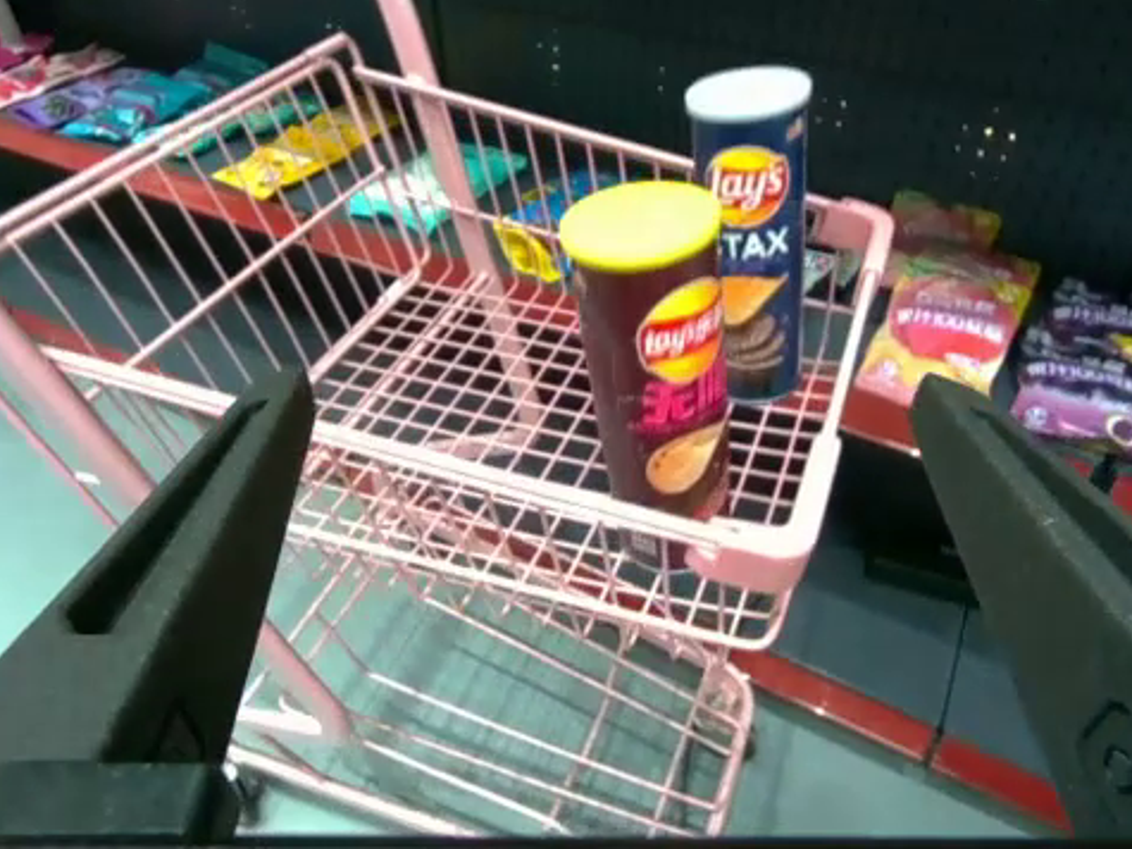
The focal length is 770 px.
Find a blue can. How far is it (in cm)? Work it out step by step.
Location: (759, 220)
Endpoints: (736, 396), (749, 67)
Apparent span = √((749 − 736)² + (396 − 67)²) = 329 px
Actual span ≈ 20.7 cm
Depth = focal length × actual span / apparent span = 770 × 20.7 / 329 = 48.4 cm
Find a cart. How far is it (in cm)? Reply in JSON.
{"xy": [725, 564], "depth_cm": 32.5}
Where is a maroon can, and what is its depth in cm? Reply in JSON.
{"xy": [670, 351], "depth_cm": 34.2}
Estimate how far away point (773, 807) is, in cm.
95.1
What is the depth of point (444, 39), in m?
1.014
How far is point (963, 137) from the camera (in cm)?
79.9
